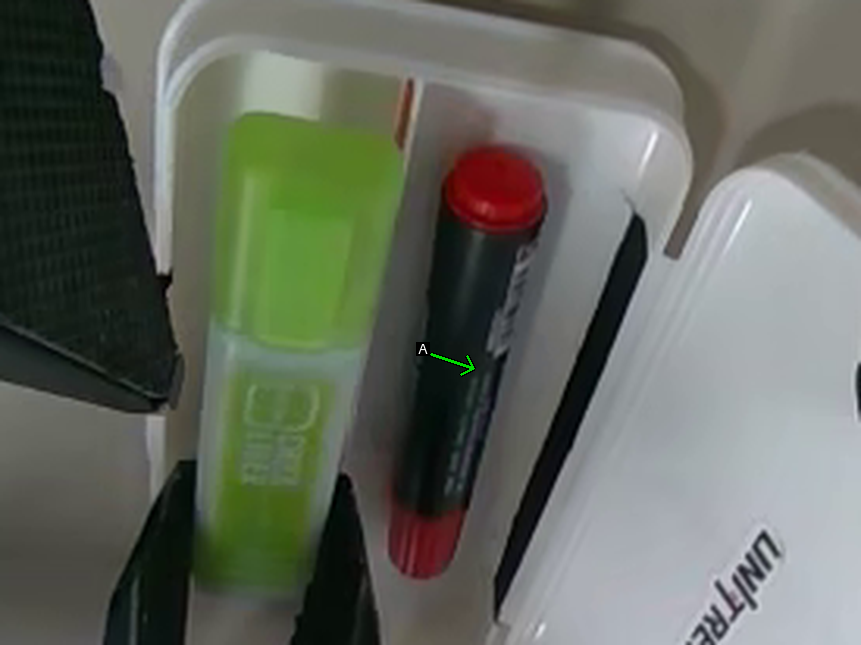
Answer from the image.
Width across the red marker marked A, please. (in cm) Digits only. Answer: 1.6
